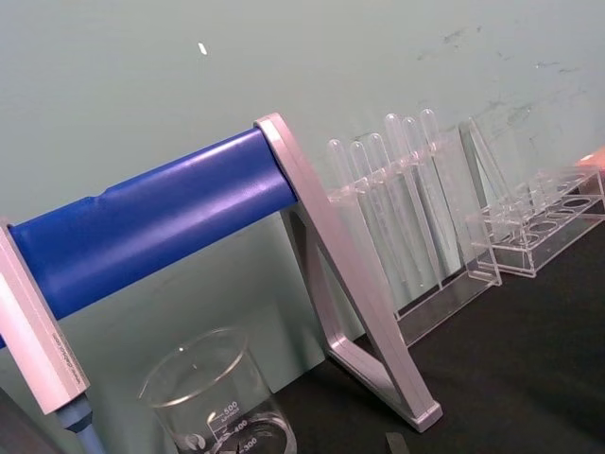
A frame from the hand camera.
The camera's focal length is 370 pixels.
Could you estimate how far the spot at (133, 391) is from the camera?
Around 0.394 m

